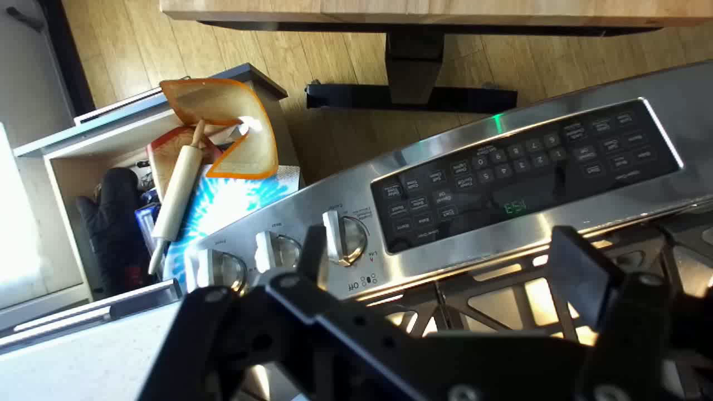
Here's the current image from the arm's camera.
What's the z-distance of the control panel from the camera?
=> approximately 426 millimetres
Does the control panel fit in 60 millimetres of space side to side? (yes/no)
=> no
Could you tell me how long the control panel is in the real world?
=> approximately 295 millimetres
